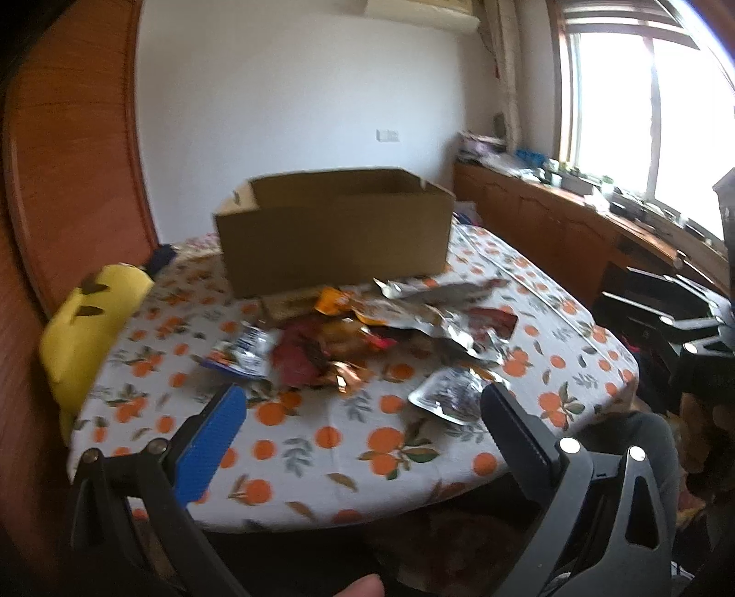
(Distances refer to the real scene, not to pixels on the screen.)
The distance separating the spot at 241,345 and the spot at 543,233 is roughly 168.7cm.
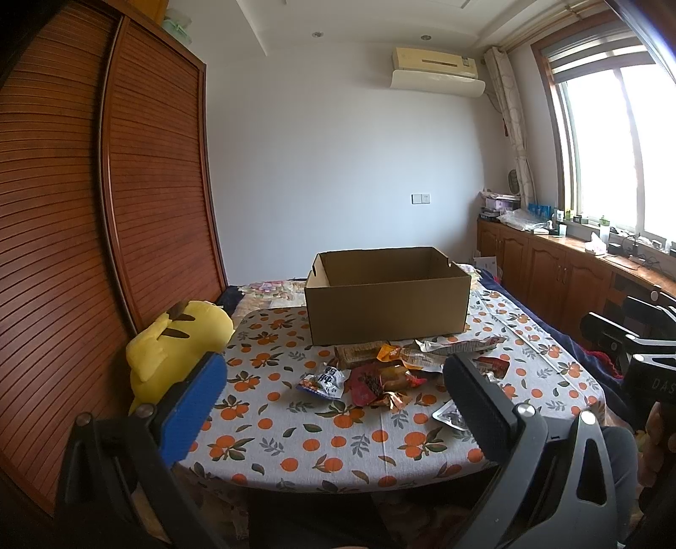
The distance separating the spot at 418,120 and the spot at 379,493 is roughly 246.8cm.
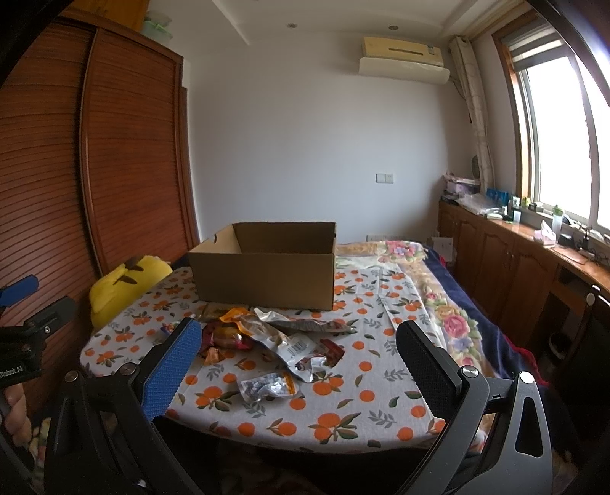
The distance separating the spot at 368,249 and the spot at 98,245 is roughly 143.6cm.
